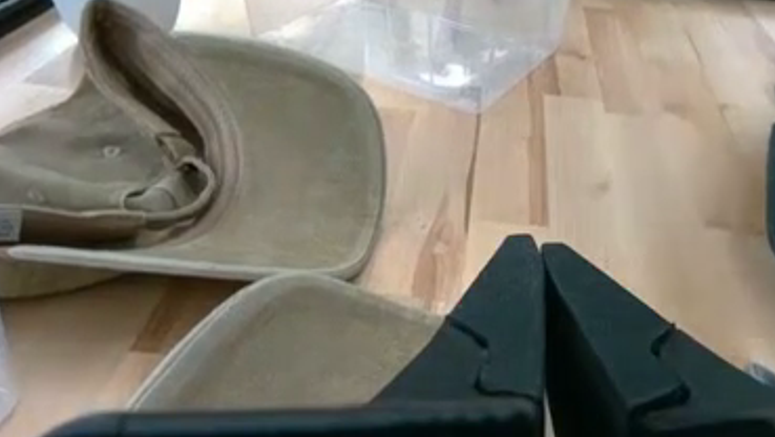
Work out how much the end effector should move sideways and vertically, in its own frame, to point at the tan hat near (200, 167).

left: 16.4 cm; down: 7.7 cm

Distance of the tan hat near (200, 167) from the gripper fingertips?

30.3 cm

